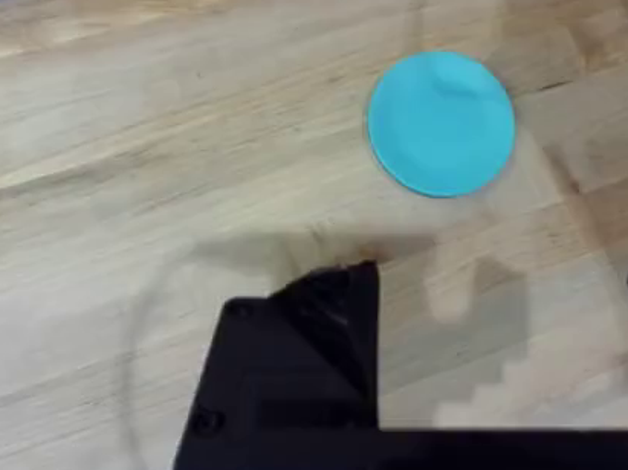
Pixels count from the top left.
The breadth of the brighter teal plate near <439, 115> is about 11.5 cm.
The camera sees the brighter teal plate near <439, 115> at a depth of 43.2 cm.
